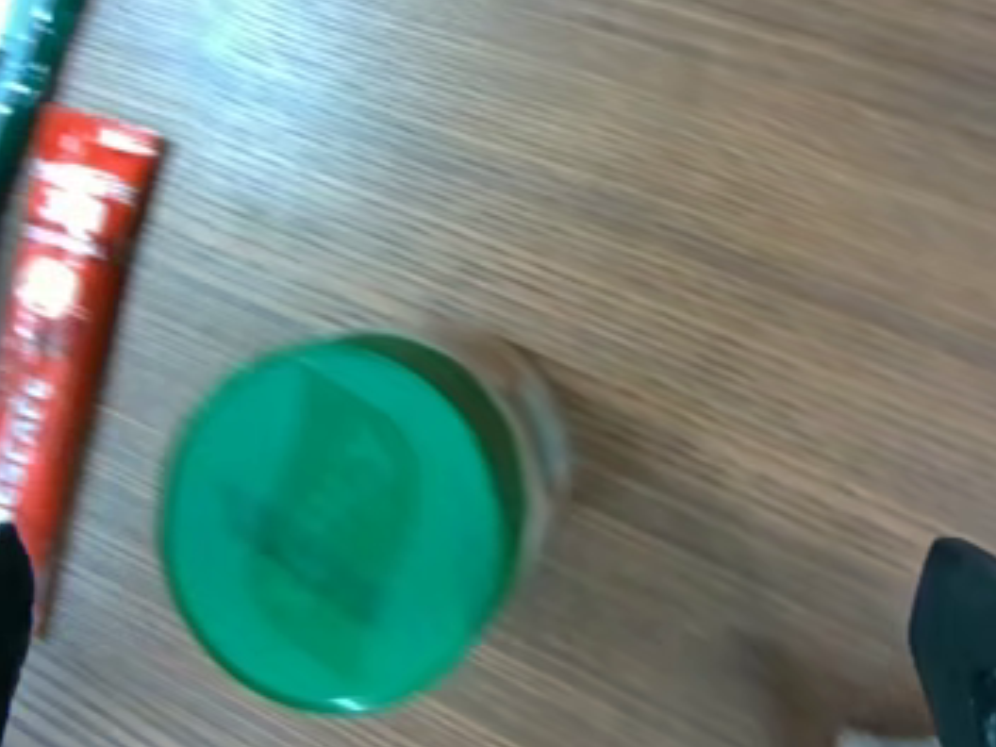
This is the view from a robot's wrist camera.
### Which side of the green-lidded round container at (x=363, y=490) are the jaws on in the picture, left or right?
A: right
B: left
A: right

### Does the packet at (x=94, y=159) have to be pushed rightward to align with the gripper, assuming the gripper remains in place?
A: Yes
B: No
A: Yes

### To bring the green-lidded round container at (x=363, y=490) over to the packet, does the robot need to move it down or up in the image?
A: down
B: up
B: up

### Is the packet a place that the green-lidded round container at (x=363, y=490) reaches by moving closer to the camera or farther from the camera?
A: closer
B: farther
B: farther

